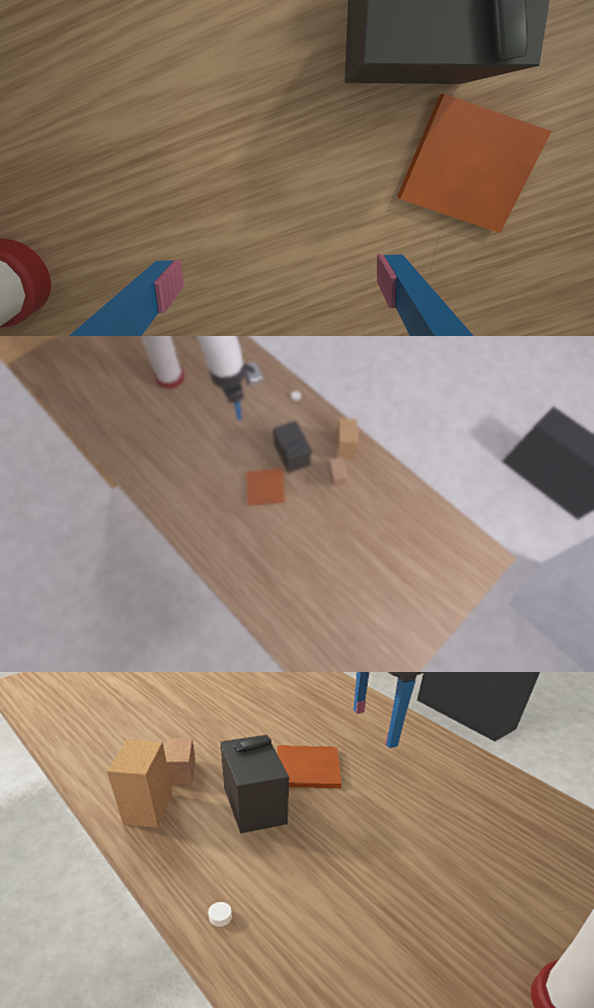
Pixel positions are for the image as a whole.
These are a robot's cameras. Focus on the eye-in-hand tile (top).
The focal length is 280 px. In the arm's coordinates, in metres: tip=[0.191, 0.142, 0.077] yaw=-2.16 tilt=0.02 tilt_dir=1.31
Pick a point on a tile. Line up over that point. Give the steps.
Tile: at (472, 162)
Where the gripper would land: (295, 176)
Error right in the picture ≈ 0.159 m
Error up in the picture ≈ 0.009 m
Picture right, in the arm's axes = (cos(yaw), sin(yaw)) = (cos(-2.16), sin(-2.16)) = (-0.556, -0.831)
Picture up, in the arm's axes = (-sin(yaw), cos(yaw)) = (0.831, -0.556)
Move = error right · picture right + error up · picture up = 0.159 · (-0.556, -0.831) + 0.009 · (0.831, -0.556) = (-0.081, -0.137) m
Goal = tip + move = (0.191, 0.142) + (-0.081, -0.137) = (0.110, 0.005) m
Distance to move = √((-0.081)² + (-0.137)²) = 0.159 m
Lined up to begin with (within 0.02 m)? 0.159 ≥ 0.02, so no
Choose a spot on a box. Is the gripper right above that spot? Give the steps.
Box: at (432, 41)
Where the gripper would land: (295, 176)
Error right in the picture ≈ 0.086 m
Error up in the picture ≈ 0.095 m
Picture right, in the arm's axes = (cos(yaw), sin(yaw)) = (cos(-2.16), sin(-2.16)) = (-0.556, -0.831)
Picture up, in the arm's axes = (-sin(yaw), cos(yaw)) = (0.831, -0.556)
Move = error right · picture right + error up · picture up = 0.086 · (-0.556, -0.831) + 0.095 · (0.831, -0.556) = (0.031, -0.124) m
Goal = tip + move = (0.191, 0.142) + (0.031, -0.124) = (0.222, 0.018) m
Distance to move = √(0.031² + (-0.124)²) = 0.128 m
Lined up (within 0.02 m)? 0.128 ≥ 0.02, so no
